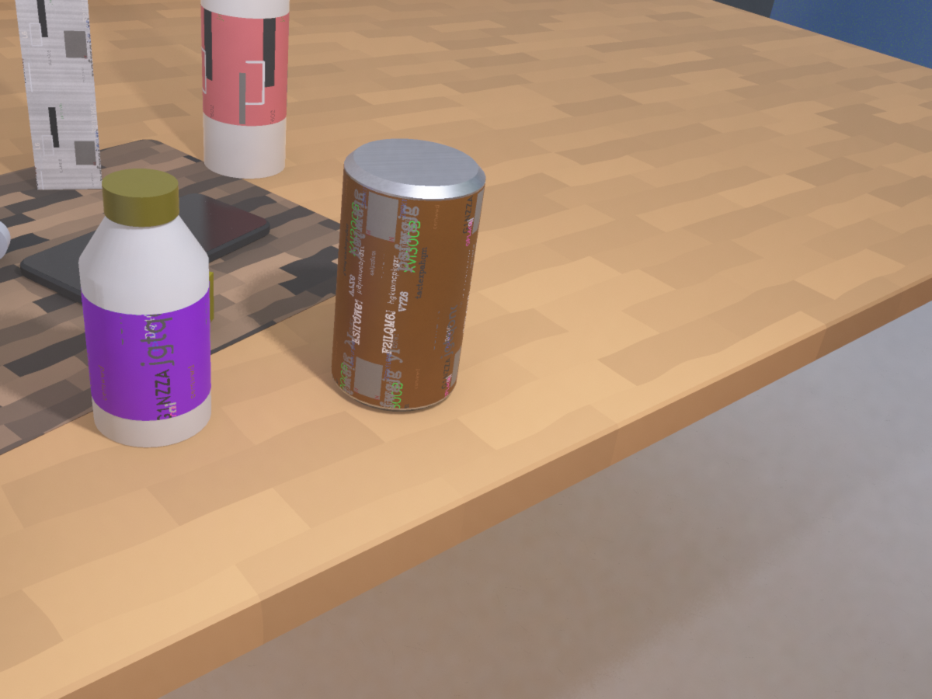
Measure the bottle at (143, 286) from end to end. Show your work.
Actual size ≈ 12.4 cm
Opposite edges: (141, 168), (148, 447)
Size in pixels = √((148 - 141)² + (447 - 168)²) = 279 px
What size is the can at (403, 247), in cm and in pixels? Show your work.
Actual size ≈ 13.3 cm
Opposite edges: (380, 409), (419, 139)
Size in pixels = √((419 - 380)² + (409 - 139)²) = 273 px
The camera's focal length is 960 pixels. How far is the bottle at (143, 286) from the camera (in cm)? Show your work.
Depth = focal length × actual size / size in pixels = 960 × 12.4 / 279 = 42.7 cm
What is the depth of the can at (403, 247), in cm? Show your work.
Depth = focal length × actual size / size in pixels = 960 × 13.3 / 273 = 46.8 cm
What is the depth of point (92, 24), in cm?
98.7
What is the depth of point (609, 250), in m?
0.677
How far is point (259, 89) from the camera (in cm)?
67.1
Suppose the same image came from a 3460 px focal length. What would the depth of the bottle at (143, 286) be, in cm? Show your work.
Depth = focal length × actual size / size in pixels = 3460 × 12.4 / 279 = 153.8 cm
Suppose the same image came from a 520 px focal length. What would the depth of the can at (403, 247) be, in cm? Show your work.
Depth = focal length × actual size / size in pixels = 520 × 13.3 / 273 = 25.3 cm
